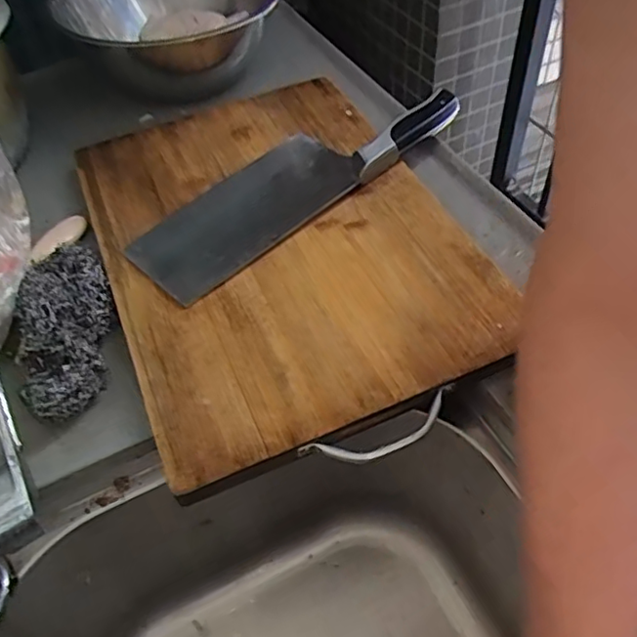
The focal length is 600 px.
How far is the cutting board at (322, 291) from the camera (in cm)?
46.4
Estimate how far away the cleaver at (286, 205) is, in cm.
47.8
